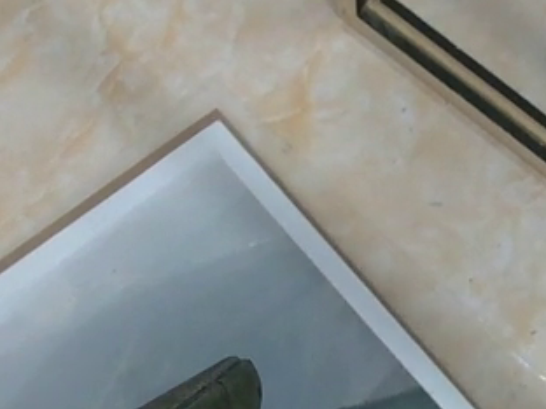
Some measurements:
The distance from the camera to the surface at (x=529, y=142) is 40 cm.
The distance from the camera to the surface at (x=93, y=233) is 41 cm.
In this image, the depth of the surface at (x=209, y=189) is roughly 41 cm.
